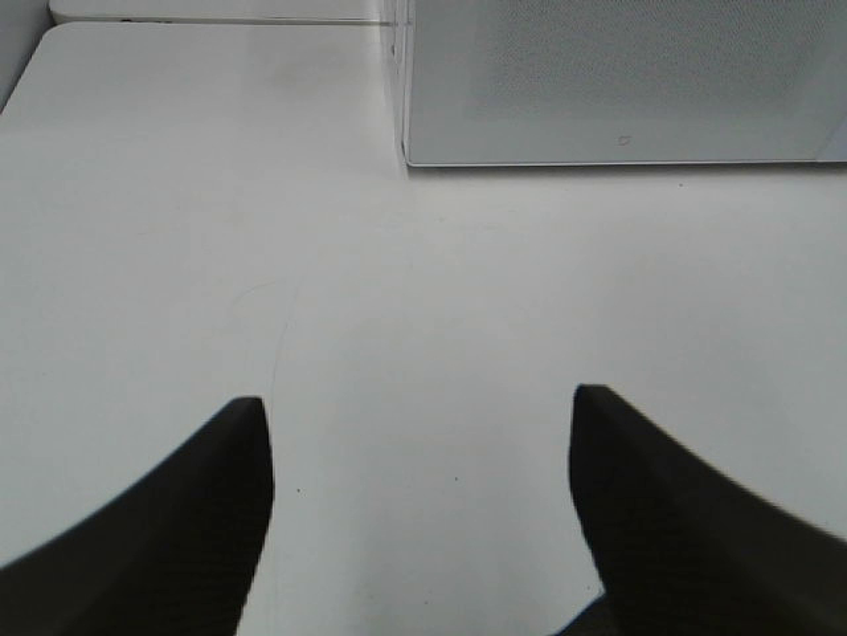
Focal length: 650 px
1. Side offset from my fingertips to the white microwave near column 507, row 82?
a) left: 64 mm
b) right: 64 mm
b) right: 64 mm
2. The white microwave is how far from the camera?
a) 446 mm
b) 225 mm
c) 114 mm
a) 446 mm
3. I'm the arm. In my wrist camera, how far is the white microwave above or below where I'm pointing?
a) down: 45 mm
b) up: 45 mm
b) up: 45 mm
